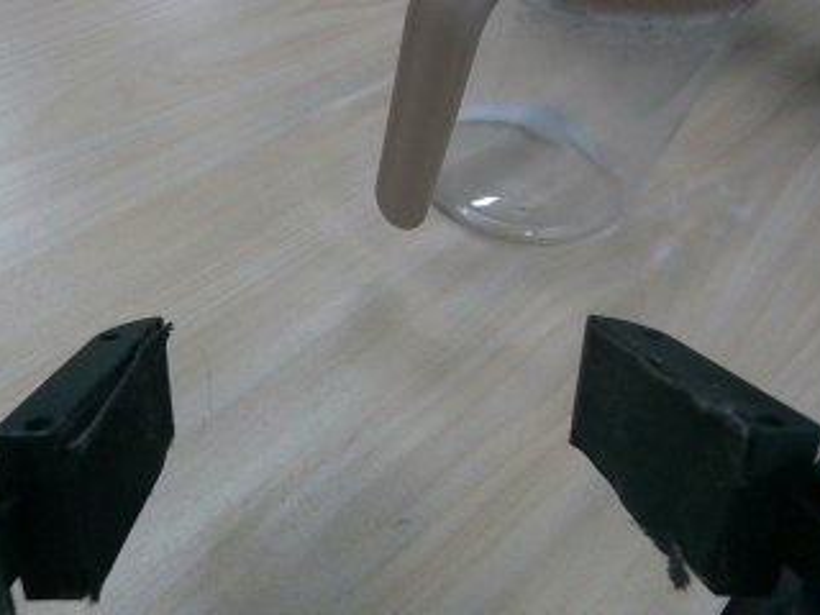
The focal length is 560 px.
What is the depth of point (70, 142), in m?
0.21
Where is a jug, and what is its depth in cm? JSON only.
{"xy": [539, 114], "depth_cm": 19.1}
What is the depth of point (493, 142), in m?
0.21
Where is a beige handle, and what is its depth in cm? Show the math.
Position in the image: (408, 149)
Opposite edges: (392, 96), (455, 116)
Span in pixels = sqrt((455 - 392)^2 + (116 - 96)^2) = 66 px
Actual span: about 1.6 cm
Distance = focal length * actual span / span in pixels = 560 * 1.6 / 66 = 13.6 cm
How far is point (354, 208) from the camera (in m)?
0.19
